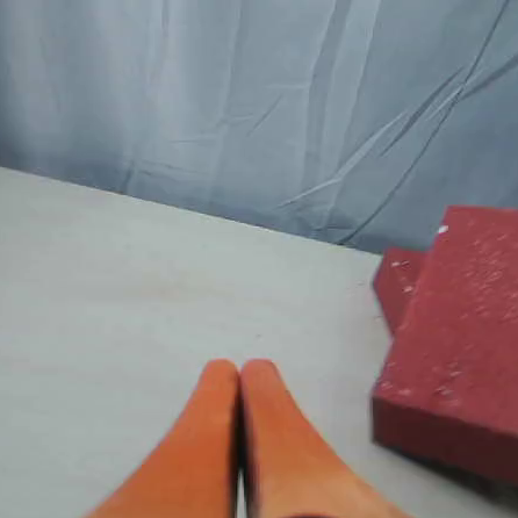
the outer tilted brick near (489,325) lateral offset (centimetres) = 18 to the right
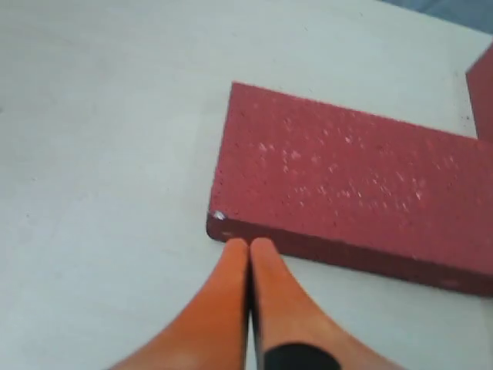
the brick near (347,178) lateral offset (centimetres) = 8 to the right
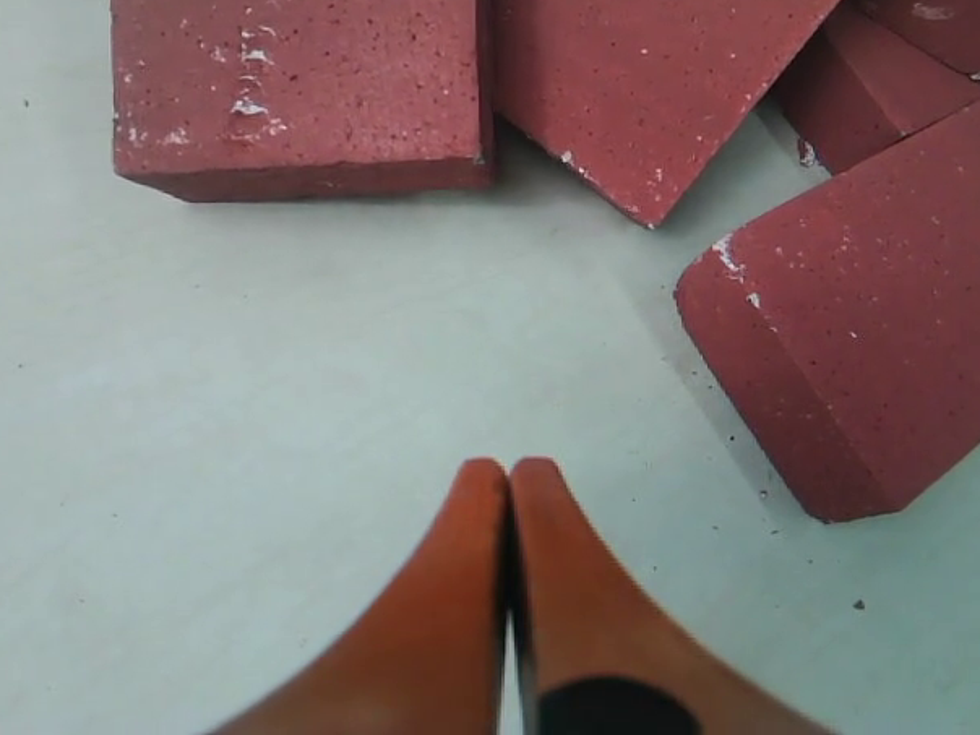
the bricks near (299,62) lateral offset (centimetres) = 7 to the left
